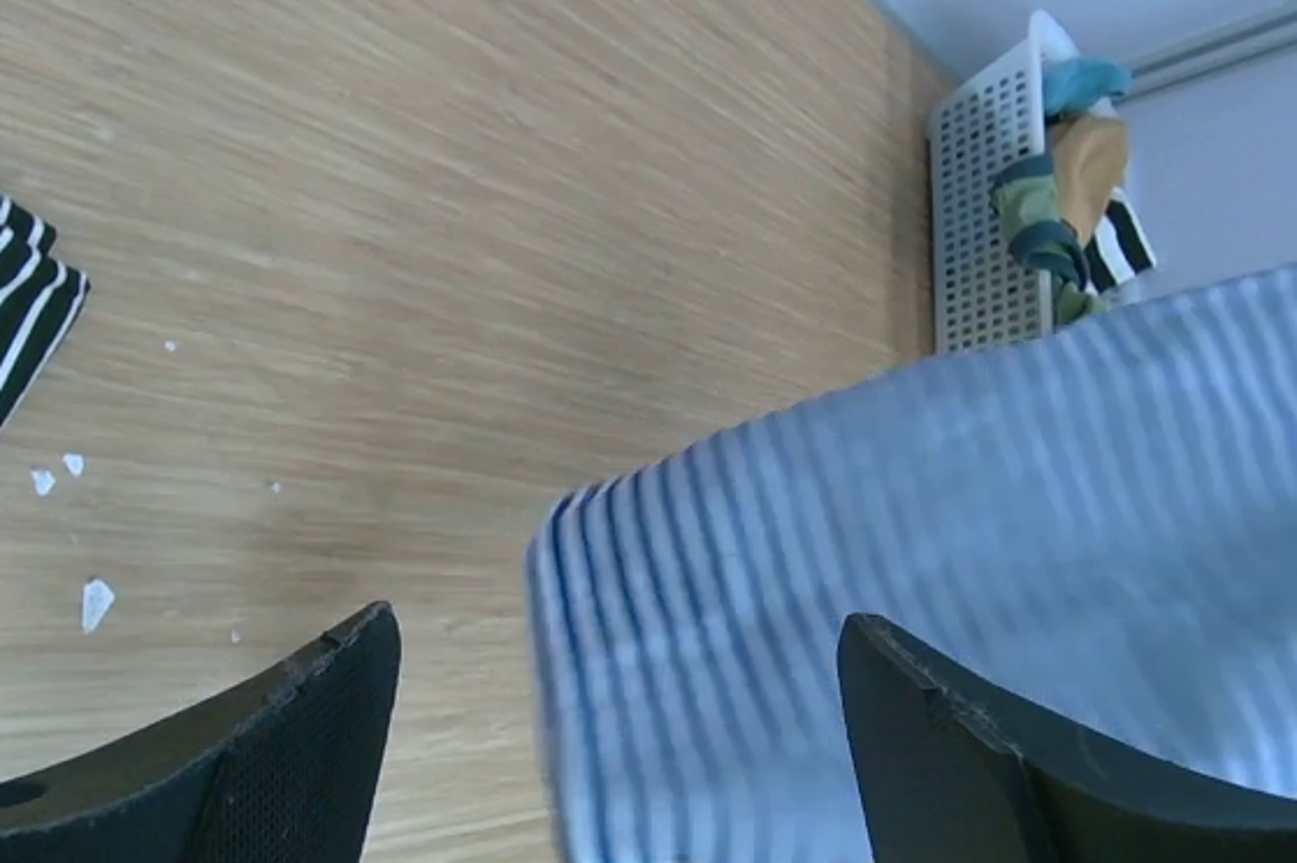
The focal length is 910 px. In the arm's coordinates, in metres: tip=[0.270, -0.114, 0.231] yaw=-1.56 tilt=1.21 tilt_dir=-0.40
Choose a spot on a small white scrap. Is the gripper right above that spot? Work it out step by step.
Small white scrap: at (98, 595)
Going straight down, the gripper lands at: (145, 631)
Error right in the picture ≈ -0.015 m
Error up in the picture ≈ 0.011 m
Picture right, in the arm's axes = (cos(yaw), sin(yaw)) = (cos(-1.56), sin(-1.56)) = (0.011, -1.000)
Picture up, in the arm's axes = (-sin(yaw), cos(yaw)) = (1.000, 0.011)
Move = error right × picture right + error up × picture up = -0.015 × (0.011, -1.000) + 0.011 × (1.000, 0.011) = (0.011, 0.015) m
Goal = tip + move = (0.270, -0.114) + (0.011, 0.015) = (0.281, -0.099) m
Length of the move = √(0.011² + 0.015²) = 0.019 m
Lined up (within 0.02 m)? 0.019 < 0.02, so yes
